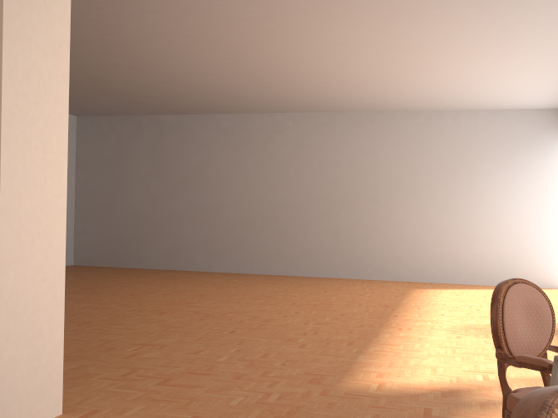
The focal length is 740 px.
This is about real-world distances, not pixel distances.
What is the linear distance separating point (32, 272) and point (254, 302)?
745 cm

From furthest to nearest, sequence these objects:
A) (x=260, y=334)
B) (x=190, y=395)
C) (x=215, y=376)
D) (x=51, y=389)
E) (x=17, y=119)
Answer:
(x=260, y=334)
(x=215, y=376)
(x=190, y=395)
(x=51, y=389)
(x=17, y=119)

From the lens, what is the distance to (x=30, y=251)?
3.85m

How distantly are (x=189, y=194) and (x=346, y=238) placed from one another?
4.18 metres

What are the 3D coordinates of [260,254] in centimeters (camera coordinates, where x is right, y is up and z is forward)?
(-46, -114, 1838)

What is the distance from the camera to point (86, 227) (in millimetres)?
19498

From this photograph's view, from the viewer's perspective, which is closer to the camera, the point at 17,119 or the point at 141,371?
the point at 17,119

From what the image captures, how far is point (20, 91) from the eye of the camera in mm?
3762

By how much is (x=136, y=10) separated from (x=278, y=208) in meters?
8.94

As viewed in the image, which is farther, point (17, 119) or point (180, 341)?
point (180, 341)

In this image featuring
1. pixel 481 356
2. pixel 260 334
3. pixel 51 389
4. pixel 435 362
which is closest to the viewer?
pixel 51 389

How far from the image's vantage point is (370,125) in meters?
17.9

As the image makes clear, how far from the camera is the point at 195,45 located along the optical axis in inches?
465

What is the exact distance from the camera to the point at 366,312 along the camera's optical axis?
10.5 metres

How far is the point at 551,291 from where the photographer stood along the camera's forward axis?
52.6ft

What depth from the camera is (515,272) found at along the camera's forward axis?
17.0 metres

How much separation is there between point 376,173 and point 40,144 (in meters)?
14.3

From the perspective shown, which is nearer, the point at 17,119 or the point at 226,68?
the point at 17,119

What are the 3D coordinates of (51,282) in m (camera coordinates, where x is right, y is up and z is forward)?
(-1.28, -0.42, 4.07)

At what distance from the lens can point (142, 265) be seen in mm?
19096

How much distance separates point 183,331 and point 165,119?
11967mm

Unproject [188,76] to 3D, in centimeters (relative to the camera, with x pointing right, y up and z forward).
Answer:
(-173, 253, 1418)

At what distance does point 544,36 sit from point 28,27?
8.93 meters
